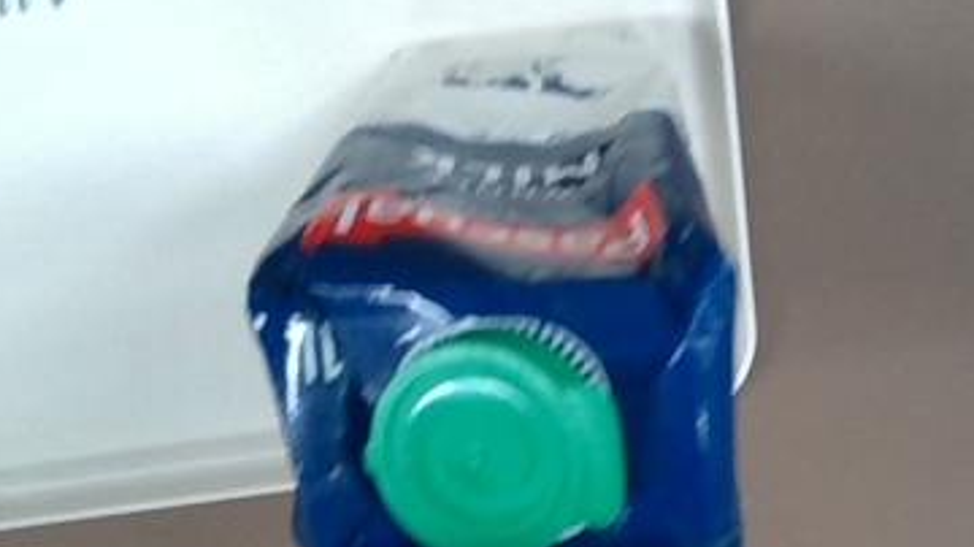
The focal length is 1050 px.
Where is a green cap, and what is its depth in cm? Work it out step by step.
Location: (496, 442)
Opposite edges: (380, 491), (609, 393)
Size in the image = sqrt((609 - 380)^2 + (491 - 393)^2) = 249 px
Real size: about 3.3 cm
Depth = focal length * real size / size in the image = 1050 * 3.3 / 249 = 13.9 cm
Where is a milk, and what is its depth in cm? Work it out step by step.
Location: (520, 534)
Opposite edges: (276, 396), (732, 368)
Size in the image = sqrt((732 - 276)^2 + (396 - 368)^2) = 457 px
Real size: about 6.5 cm
Depth = focal length * real size / size in the image = 1050 * 6.5 / 457 = 14.9 cm
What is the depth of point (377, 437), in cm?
14.1
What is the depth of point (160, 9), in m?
0.305
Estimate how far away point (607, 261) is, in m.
0.151
